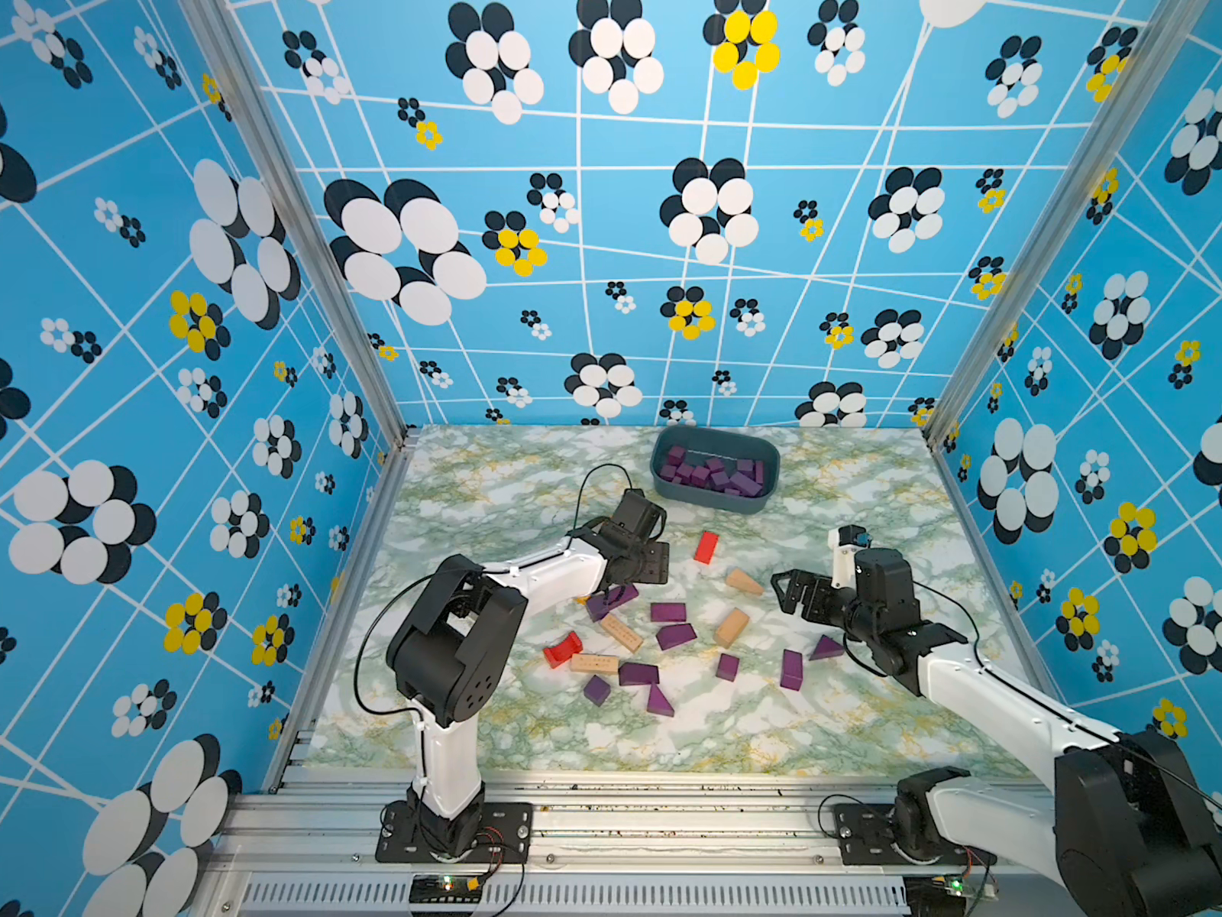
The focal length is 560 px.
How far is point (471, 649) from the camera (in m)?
0.50
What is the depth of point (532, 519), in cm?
108.4
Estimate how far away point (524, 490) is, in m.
1.13
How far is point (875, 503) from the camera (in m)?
1.11
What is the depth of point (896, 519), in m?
1.09
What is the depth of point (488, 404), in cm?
122.3
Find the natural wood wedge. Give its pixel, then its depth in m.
(738, 578), 0.977 m
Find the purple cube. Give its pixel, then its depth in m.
(728, 665), 0.880 m
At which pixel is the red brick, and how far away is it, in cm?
(706, 544), 104.4 cm
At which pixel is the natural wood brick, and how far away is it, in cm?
(734, 623), 92.9 cm
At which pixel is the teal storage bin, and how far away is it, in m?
(719, 471), 1.123 m
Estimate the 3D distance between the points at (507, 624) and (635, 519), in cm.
29.6
